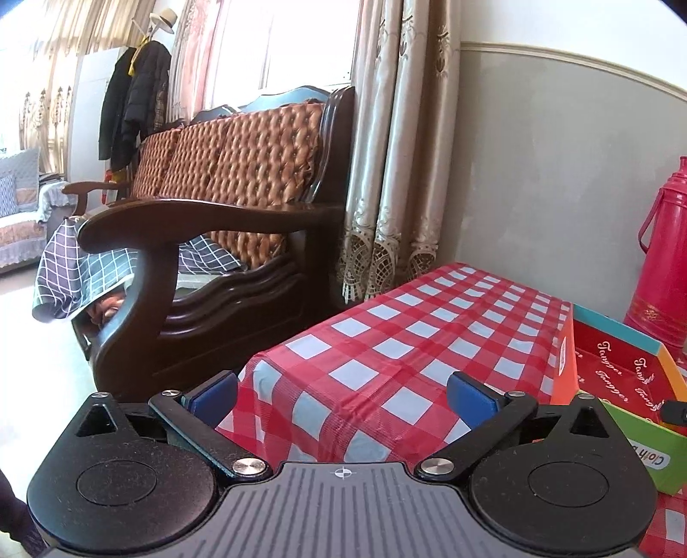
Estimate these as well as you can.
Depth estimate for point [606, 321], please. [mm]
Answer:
It's 320 mm away.
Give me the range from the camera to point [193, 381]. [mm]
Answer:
About 560 mm.
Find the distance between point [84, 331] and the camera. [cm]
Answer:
Its depth is about 46.9 cm.
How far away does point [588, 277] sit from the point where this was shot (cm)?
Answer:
52.3 cm.
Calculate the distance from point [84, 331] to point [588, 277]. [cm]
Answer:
Somewhere around 101.7 cm.
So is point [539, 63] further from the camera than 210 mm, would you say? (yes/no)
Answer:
Yes.
